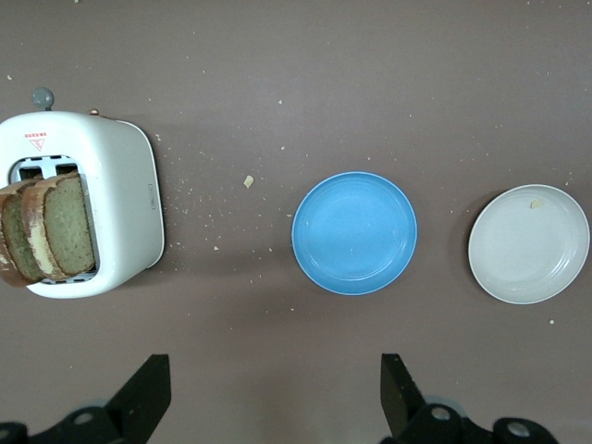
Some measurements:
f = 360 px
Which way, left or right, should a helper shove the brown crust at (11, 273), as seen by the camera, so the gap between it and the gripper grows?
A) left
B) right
A)
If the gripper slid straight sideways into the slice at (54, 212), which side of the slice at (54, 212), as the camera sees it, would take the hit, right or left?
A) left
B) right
B)
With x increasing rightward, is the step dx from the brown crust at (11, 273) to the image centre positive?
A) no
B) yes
B)
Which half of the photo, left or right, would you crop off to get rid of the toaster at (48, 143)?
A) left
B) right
A)
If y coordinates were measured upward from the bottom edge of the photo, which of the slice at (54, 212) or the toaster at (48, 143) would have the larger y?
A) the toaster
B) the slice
A)
